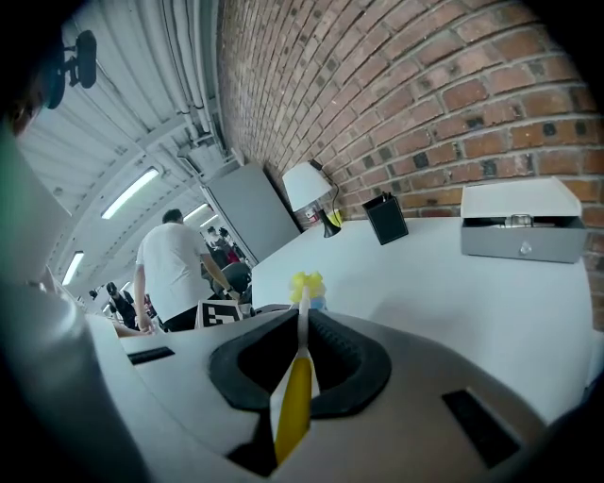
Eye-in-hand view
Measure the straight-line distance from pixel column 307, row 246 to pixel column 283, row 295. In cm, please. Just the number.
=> 34.0
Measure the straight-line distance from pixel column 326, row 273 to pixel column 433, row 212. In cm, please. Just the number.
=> 39.6
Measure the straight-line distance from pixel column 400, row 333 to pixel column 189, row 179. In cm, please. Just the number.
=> 407.8
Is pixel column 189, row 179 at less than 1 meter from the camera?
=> No
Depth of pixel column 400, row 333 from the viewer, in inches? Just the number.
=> 2.5
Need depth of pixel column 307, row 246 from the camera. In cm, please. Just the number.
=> 74.4
